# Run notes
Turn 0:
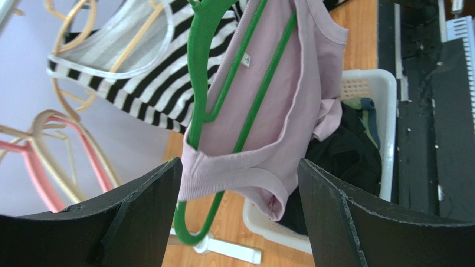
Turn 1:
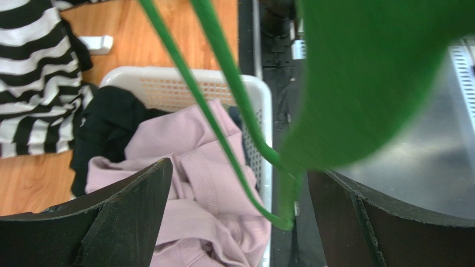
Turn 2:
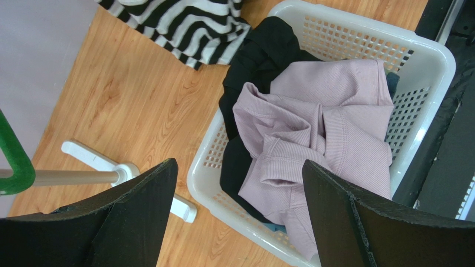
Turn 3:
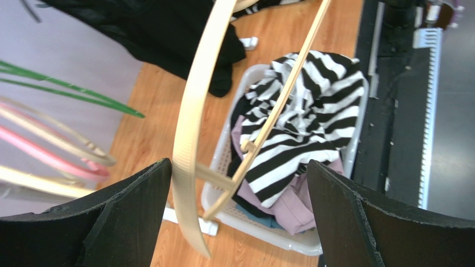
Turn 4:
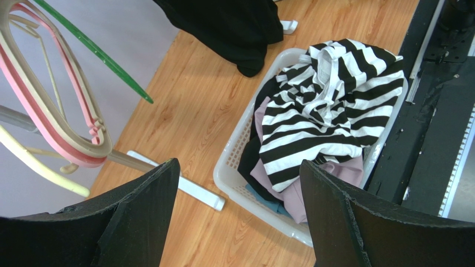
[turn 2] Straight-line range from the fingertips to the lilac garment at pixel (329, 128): 16.4 centimeters.
